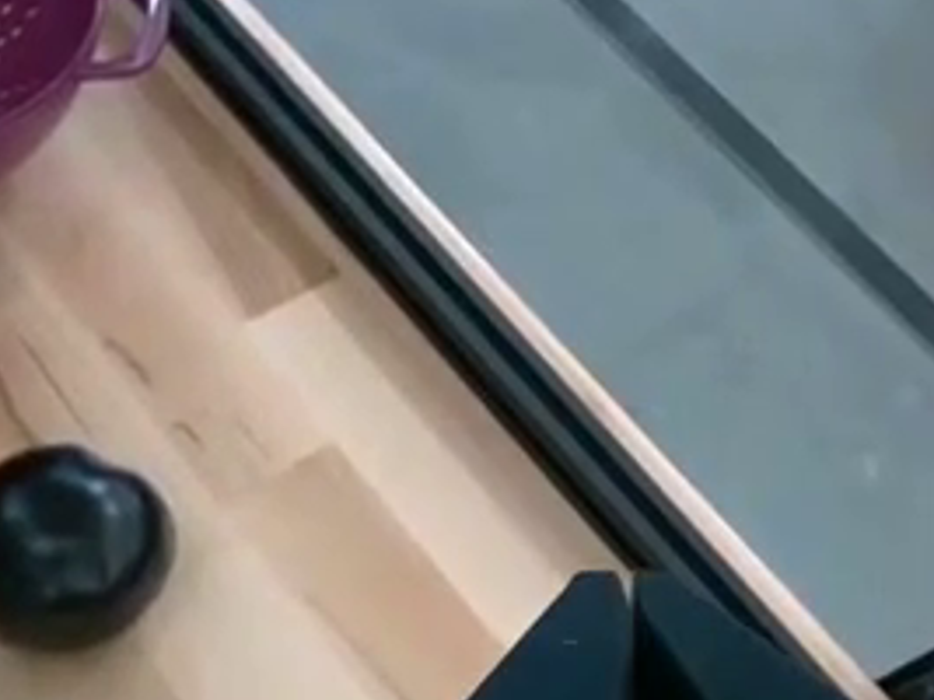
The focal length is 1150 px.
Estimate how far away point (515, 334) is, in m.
0.41
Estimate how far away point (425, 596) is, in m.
0.36
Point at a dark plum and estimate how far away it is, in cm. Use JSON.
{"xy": [61, 547], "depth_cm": 30.0}
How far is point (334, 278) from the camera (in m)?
0.41
